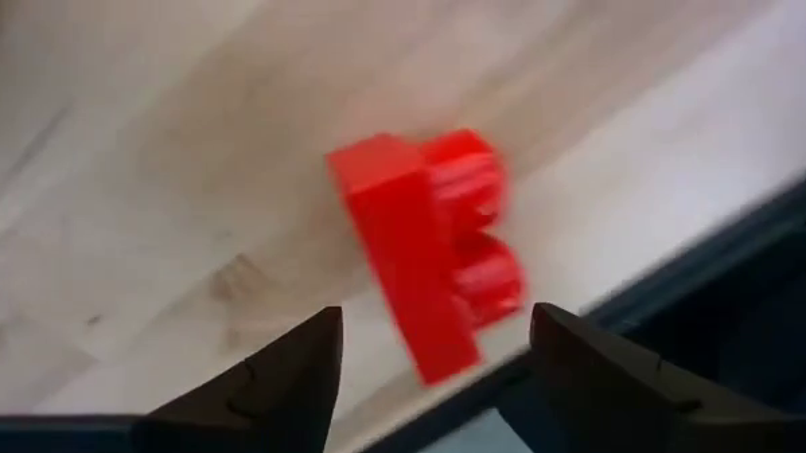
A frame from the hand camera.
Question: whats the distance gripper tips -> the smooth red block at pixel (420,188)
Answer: 4.1 centimetres

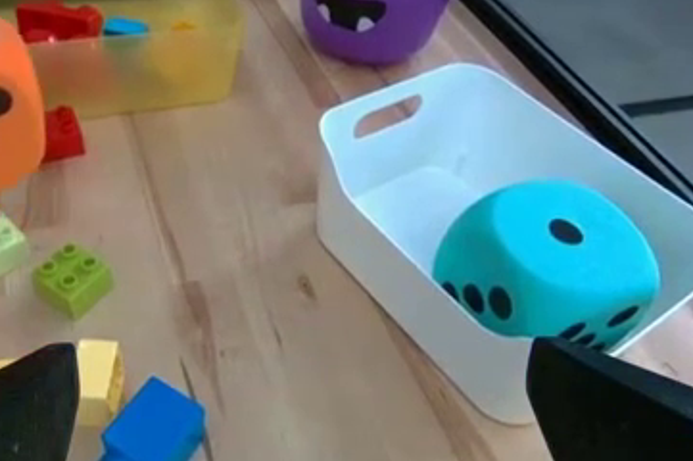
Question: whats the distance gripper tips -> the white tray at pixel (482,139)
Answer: 35.7 centimetres

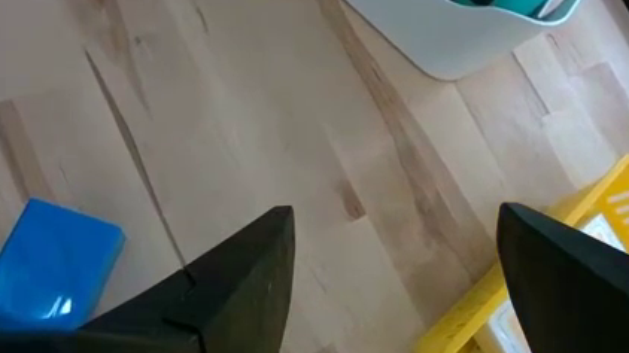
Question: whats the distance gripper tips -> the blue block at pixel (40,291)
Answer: 13.0 centimetres

